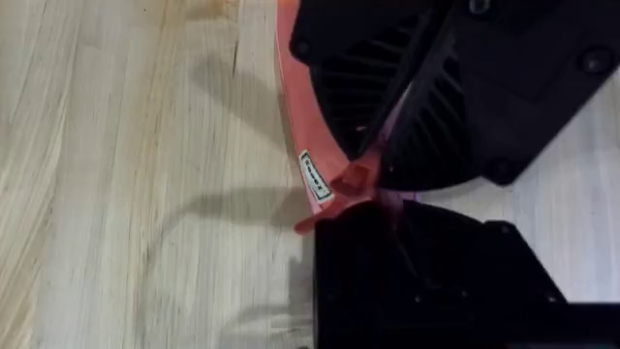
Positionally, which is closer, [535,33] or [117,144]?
[535,33]

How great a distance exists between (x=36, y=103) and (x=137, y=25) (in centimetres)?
10.6

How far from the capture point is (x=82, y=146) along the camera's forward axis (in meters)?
0.29

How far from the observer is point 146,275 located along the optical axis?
0.902 ft

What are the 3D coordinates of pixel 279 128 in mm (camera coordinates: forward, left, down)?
(290, 23, -41)

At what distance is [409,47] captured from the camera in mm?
142

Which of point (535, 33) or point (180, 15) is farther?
point (180, 15)

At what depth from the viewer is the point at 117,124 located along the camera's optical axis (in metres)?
0.29

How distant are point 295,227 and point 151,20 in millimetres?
216

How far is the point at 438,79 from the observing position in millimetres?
142

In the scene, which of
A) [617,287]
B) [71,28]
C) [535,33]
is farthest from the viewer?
[71,28]

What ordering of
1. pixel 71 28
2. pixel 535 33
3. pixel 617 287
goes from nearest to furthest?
pixel 535 33
pixel 617 287
pixel 71 28

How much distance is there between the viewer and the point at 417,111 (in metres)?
0.16

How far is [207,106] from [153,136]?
0.166 ft

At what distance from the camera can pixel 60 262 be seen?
10.91 inches

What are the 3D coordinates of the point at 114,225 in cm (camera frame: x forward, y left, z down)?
(28.1, 15.3, 3.8)

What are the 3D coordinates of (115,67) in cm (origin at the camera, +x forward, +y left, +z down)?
(29.9, 16.2, -9.4)

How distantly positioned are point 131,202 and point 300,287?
15.1 centimetres

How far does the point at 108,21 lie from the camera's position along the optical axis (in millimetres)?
305

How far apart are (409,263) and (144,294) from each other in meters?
0.23

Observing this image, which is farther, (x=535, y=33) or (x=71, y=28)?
(x=71, y=28)

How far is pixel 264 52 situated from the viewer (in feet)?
0.98
